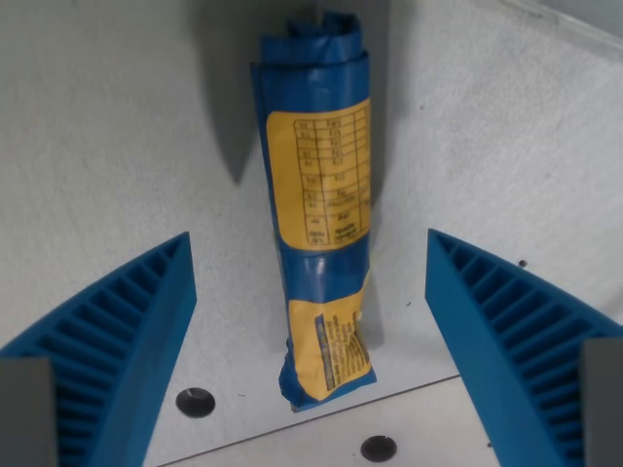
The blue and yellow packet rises 1.3 in from the table.
